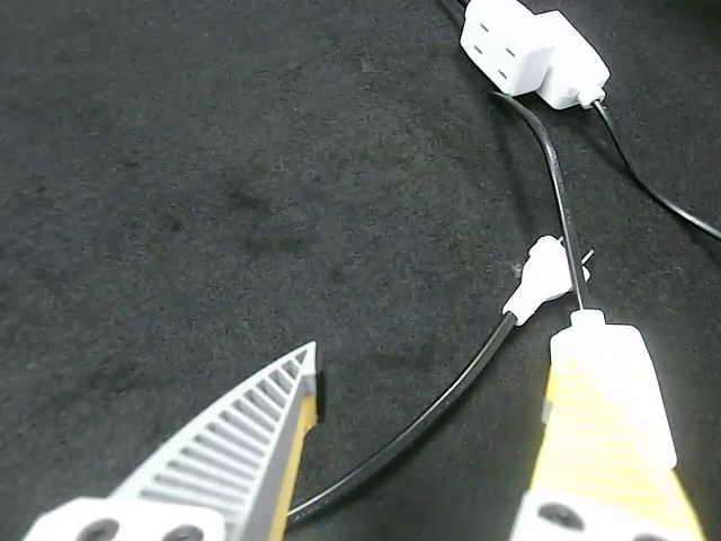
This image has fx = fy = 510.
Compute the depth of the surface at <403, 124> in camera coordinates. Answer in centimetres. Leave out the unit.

23.6

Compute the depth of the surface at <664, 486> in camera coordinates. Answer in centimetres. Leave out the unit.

8.0

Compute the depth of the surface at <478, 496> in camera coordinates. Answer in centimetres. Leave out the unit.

17.0

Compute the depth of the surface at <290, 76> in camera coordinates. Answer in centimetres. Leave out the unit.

23.7

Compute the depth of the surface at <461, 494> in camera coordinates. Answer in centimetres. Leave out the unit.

16.9

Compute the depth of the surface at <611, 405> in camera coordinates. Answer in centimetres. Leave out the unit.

9.9

